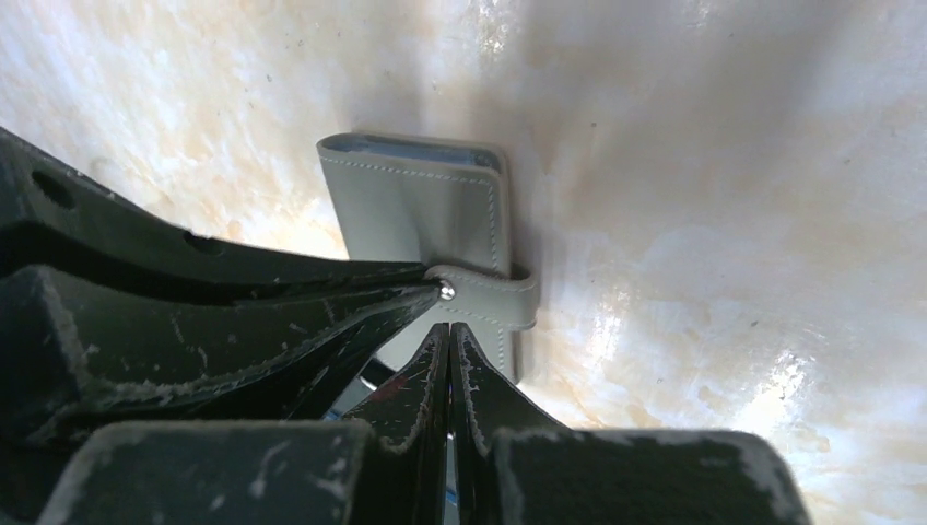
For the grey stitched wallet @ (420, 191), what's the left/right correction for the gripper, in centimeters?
1.0cm to the left.
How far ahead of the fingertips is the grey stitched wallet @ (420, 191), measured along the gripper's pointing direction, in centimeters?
Approx. 3.7cm.
